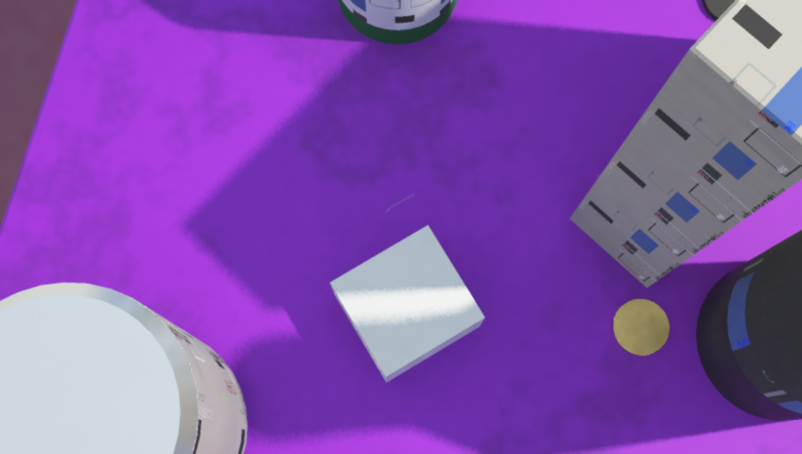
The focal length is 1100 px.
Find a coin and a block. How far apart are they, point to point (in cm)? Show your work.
Coin: at (640, 326), depth ≈ 40.9 cm
Block: at (407, 303), depth ≈ 38.6 cm
Gap across the image ≈ 8.7 cm
Depth gap = 40.9 − 38.6 = 2.3 cm
Straight-line distance = √(gap across the image² + depth gap²) = √(8.7² + 2.3²) = 9.0 cm
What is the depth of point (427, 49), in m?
0.43
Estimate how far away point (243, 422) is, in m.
0.39
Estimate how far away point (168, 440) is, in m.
0.29
